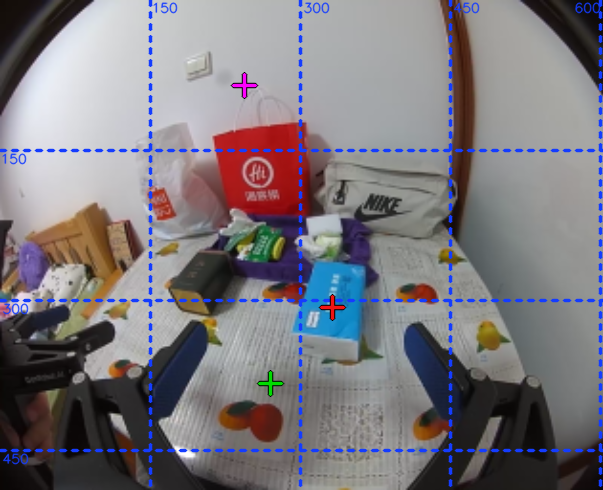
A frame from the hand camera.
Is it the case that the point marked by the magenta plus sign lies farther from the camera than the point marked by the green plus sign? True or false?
True.
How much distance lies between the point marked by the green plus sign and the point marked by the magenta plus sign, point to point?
73.7 centimeters.
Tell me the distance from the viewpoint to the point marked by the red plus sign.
31.2 centimeters.
